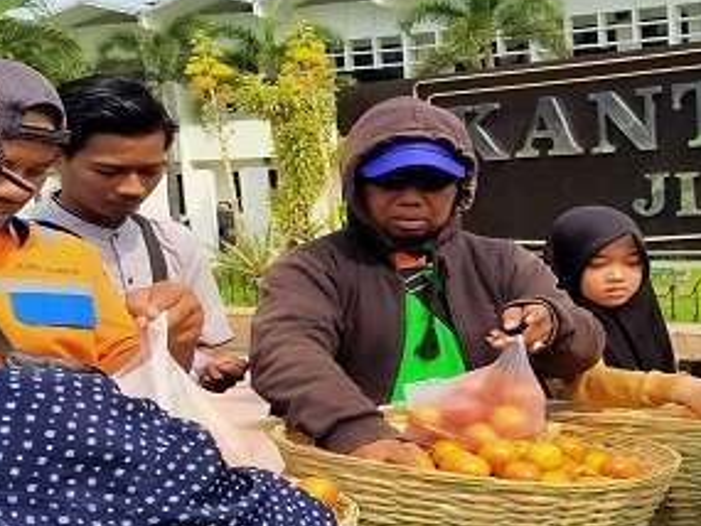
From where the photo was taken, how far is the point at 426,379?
270cm

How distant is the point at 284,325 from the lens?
2.60m

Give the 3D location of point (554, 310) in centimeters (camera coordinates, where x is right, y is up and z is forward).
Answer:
(41, -10, 264)

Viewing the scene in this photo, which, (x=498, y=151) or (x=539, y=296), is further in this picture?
(x=498, y=151)

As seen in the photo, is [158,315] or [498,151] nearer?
[158,315]

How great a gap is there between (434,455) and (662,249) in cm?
755

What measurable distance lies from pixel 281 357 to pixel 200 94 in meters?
13.1

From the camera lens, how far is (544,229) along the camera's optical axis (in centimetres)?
1005

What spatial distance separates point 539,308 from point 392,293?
30 centimetres

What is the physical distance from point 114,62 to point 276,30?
15.0ft

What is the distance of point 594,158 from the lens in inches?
382

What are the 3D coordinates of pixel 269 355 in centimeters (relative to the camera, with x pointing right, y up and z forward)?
(-15, -18, 255)

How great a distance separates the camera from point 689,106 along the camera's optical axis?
9151 millimetres

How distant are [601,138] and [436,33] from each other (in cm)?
2129

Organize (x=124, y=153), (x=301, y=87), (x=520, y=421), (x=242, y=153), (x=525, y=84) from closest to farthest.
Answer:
(x=520, y=421)
(x=124, y=153)
(x=525, y=84)
(x=301, y=87)
(x=242, y=153)

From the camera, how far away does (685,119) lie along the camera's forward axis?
9189 mm

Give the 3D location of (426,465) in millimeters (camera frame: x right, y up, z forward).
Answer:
(128, -341, 2239)

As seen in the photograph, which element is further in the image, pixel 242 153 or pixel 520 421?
pixel 242 153

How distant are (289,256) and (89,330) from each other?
17.3 inches

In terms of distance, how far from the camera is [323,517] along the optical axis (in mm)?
1308

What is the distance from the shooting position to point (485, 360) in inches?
109

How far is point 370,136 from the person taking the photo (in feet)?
8.69

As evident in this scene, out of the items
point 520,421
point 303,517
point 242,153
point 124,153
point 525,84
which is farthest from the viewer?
point 242,153
